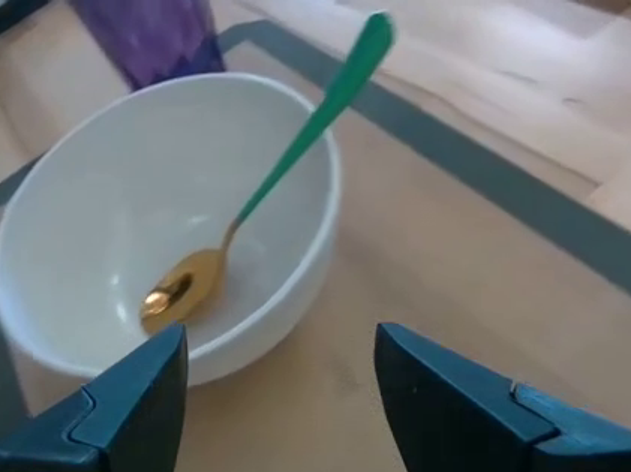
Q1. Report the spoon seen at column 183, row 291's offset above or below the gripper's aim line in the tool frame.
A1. Down: 3.6 centimetres

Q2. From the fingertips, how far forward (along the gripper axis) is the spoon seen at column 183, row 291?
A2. 11.3 centimetres

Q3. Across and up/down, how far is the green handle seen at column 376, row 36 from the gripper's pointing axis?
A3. Right: 3.4 centimetres / up: 7.0 centimetres

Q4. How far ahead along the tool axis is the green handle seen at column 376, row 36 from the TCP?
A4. 8.5 centimetres

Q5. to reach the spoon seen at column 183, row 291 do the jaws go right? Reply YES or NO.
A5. NO

